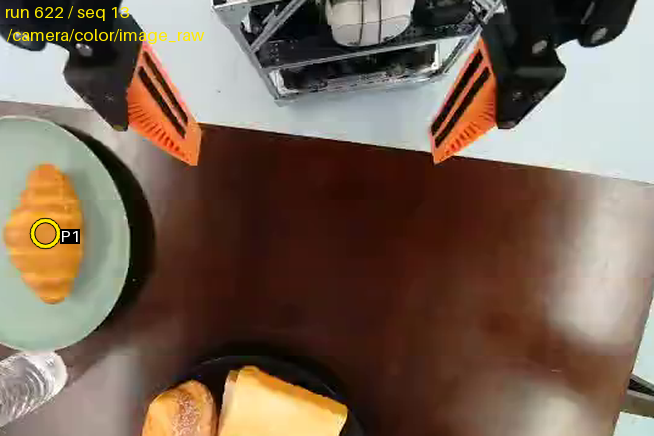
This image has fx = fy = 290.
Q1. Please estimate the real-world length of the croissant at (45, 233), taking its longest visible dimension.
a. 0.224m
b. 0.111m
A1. b.

